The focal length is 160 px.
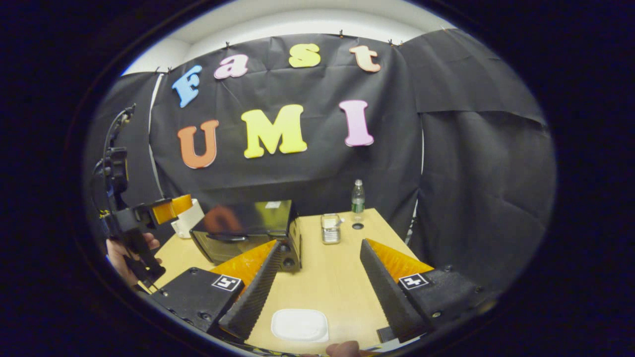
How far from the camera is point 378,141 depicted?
34.77 inches

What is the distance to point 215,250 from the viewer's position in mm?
388

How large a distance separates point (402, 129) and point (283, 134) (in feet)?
2.456

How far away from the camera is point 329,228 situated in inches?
23.48

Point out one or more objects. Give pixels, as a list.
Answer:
- white plate (299,326)

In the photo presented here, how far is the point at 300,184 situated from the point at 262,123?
1.461 ft

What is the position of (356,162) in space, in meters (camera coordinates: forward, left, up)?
(0.888, -0.217, 0.125)

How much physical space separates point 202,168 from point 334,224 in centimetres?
81.9

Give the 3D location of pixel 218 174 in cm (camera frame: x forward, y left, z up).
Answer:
(80.0, 59.0, 4.9)

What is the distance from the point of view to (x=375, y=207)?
38.03 inches

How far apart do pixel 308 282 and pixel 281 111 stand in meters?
0.899

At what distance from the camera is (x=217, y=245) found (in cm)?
38.2

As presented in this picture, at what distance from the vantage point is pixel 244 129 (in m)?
0.776

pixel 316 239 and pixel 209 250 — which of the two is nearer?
pixel 209 250

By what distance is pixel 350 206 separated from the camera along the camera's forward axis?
3.058 feet

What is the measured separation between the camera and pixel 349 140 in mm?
845

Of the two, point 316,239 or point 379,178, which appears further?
point 379,178

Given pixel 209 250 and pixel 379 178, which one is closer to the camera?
pixel 209 250
